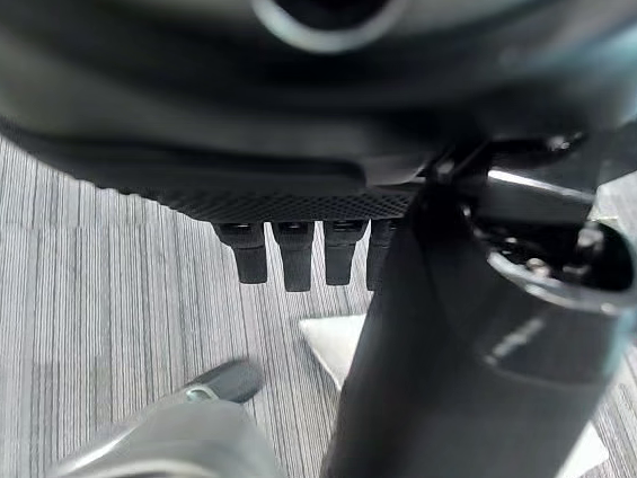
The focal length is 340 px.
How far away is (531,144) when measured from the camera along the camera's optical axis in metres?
0.06

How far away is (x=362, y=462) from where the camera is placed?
78mm

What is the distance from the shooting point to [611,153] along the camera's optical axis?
0.06m

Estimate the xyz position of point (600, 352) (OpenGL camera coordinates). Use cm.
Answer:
(4.4, -1.8, -5.2)

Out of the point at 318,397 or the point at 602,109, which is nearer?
the point at 602,109

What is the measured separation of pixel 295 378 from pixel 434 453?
55.2 centimetres

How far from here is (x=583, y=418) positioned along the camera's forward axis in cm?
5.8

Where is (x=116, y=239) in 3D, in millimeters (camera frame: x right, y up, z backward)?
(-346, -2, -597)

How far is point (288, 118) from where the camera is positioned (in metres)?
0.06

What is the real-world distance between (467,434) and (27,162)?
773 millimetres

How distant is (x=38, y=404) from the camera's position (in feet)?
1.65

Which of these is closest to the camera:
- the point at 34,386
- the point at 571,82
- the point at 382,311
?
the point at 571,82

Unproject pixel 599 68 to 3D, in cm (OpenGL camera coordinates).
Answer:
(4.1, 2.5, -5.0)

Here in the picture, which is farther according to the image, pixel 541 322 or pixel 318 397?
pixel 318 397

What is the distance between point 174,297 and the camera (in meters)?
0.59

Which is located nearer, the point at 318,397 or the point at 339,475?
the point at 339,475

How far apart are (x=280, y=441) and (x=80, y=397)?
1.021 ft

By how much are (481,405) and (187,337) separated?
1.921 ft

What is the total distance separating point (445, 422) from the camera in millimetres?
62

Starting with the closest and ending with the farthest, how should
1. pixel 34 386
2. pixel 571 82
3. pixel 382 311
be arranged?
pixel 571 82 → pixel 382 311 → pixel 34 386

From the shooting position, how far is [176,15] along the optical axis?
45 millimetres

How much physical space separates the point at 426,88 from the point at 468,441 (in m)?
0.06

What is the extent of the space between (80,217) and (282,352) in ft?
1.36
